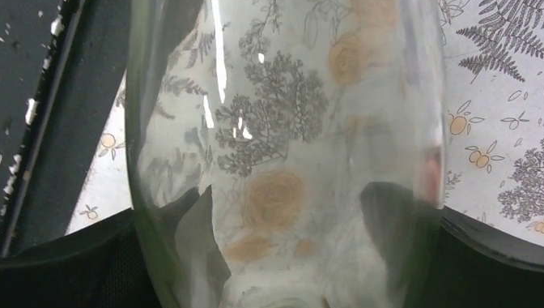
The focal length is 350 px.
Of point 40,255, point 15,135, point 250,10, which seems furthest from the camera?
point 15,135

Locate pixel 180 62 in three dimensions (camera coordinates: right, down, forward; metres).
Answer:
(-0.049, -0.049, 0.188)

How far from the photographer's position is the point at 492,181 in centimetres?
24.4

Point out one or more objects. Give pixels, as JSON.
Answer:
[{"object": "glass", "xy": [286, 147]}]

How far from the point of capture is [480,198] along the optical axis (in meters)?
0.249

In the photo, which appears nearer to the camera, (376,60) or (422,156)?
(376,60)

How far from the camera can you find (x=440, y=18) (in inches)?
7.58

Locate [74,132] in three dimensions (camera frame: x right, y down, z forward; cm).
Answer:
(-11.2, -1.2, 20.5)

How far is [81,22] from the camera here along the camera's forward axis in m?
0.182

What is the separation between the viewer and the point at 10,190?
0.699 feet

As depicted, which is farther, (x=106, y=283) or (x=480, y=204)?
(x=480, y=204)

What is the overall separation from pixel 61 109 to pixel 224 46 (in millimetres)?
98

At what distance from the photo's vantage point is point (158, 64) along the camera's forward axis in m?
0.187

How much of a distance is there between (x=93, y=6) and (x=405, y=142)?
0.197m

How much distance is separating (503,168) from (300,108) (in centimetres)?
15.6

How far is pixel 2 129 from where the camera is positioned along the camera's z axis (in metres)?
0.198

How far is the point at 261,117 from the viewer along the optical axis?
209 millimetres

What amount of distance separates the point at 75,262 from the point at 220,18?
0.142 metres
